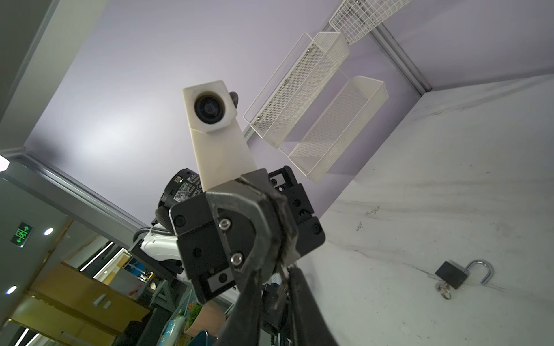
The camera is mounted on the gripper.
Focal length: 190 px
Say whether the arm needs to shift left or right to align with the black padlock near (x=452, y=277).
right

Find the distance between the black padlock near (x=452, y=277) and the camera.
around 31.4 cm

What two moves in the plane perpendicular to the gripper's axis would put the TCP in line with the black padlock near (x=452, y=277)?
right 29.2 cm, then down 20.3 cm

